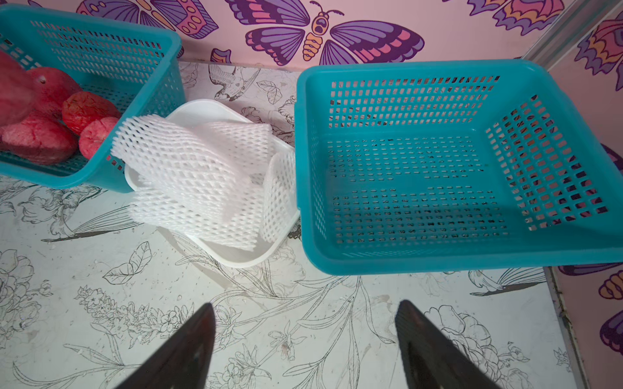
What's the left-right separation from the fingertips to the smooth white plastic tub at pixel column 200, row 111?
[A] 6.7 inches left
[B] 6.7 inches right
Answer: A
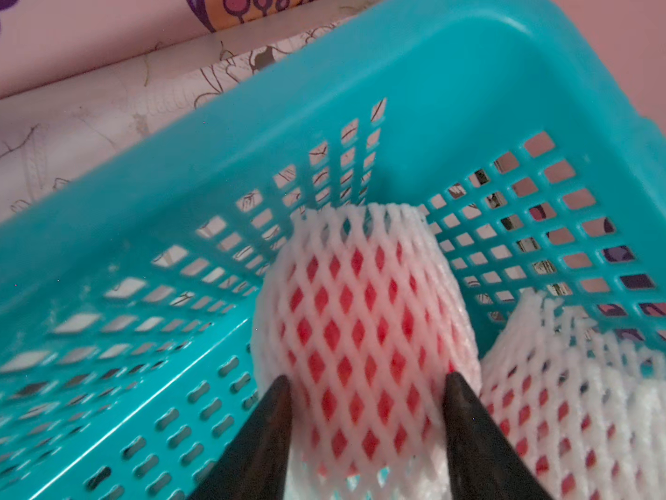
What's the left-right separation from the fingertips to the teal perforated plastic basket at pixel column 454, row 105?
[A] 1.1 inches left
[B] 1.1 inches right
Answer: B
